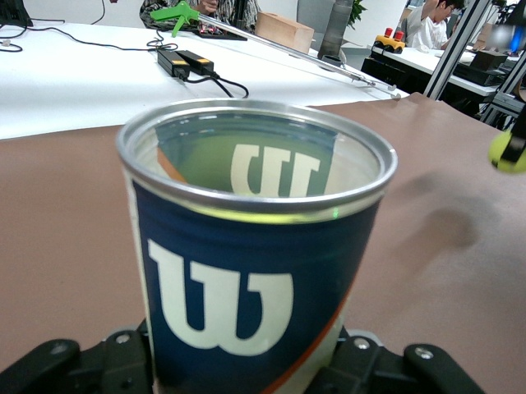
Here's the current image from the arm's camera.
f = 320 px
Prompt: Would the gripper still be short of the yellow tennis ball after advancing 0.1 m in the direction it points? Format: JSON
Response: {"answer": true}

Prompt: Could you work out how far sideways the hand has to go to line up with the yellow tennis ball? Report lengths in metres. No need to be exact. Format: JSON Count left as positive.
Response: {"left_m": -0.31}

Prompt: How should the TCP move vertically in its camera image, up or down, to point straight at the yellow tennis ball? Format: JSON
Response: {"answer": "up"}

